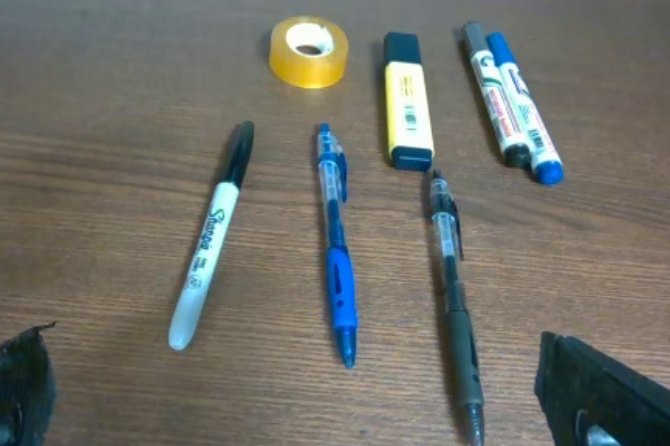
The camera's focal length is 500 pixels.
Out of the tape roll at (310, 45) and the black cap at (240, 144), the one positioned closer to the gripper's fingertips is the black cap.
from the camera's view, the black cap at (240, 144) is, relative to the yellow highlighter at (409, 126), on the left.
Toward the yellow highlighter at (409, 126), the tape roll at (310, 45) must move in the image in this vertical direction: down.
